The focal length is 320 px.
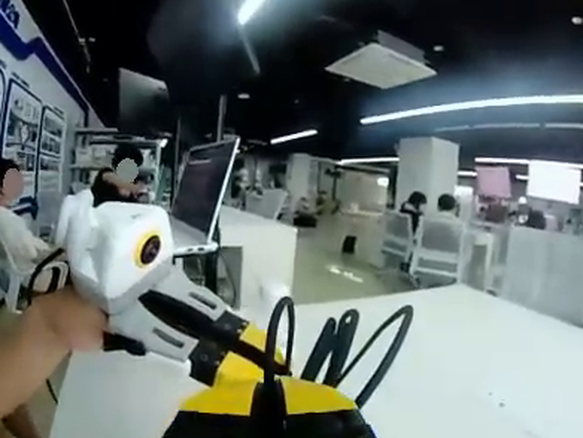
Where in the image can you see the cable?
(394, 352)

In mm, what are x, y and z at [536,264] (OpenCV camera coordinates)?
(1062, 172, 1055)

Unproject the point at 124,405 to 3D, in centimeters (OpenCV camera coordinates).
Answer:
(-20.9, 23.7, 30.9)

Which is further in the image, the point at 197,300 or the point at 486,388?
the point at 486,388

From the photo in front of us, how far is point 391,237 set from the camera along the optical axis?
3.674m

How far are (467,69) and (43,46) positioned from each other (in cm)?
463.4

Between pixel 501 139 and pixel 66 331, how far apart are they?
5656 millimetres

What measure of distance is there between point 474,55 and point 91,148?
5531 mm

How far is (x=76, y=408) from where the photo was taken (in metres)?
0.273

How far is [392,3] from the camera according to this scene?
2.228 meters

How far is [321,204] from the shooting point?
529.8 centimetres

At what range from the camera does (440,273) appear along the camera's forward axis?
2.662m

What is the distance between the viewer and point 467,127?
183.48 inches

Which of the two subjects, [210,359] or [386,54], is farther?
[386,54]

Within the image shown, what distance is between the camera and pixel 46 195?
9.596ft

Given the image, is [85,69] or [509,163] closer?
[85,69]

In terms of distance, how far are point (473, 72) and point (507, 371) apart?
3.758 metres

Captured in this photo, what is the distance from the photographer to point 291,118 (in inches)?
208.25
